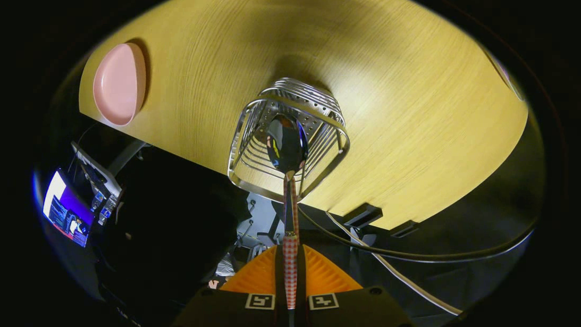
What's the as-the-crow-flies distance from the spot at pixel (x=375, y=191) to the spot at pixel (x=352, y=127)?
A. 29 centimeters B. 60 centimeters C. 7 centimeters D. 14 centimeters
D. 14 centimeters
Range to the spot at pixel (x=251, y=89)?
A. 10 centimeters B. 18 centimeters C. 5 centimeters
B. 18 centimeters
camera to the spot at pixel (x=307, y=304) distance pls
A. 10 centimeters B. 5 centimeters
B. 5 centimeters
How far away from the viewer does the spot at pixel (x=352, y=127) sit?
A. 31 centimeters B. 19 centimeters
B. 19 centimeters
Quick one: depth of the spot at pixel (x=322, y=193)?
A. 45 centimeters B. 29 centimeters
B. 29 centimeters
